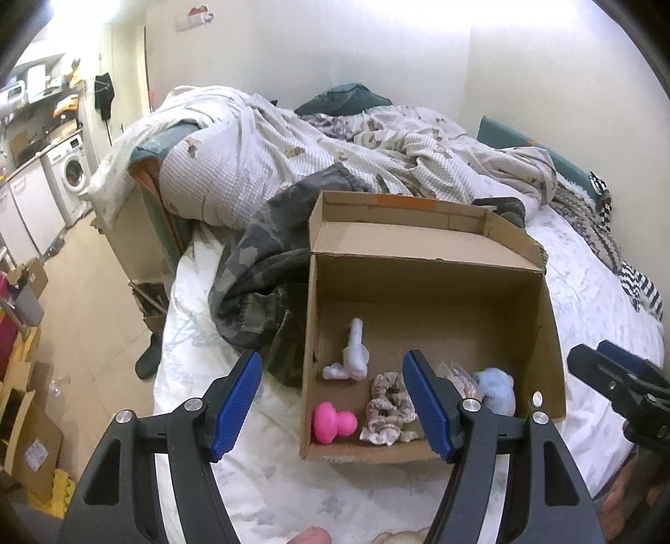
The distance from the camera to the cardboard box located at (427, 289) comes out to 29.5 centimetres.
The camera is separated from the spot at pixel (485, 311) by 33.0 centimetres.
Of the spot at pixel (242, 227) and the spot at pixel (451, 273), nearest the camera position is the spot at pixel (451, 273).
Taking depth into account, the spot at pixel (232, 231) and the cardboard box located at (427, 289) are 37.4 centimetres apart.
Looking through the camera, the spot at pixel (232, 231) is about 47.2 centimetres away.
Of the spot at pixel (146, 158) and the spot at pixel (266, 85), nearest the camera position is the spot at pixel (146, 158).
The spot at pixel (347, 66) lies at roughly 112.3 centimetres from the camera.
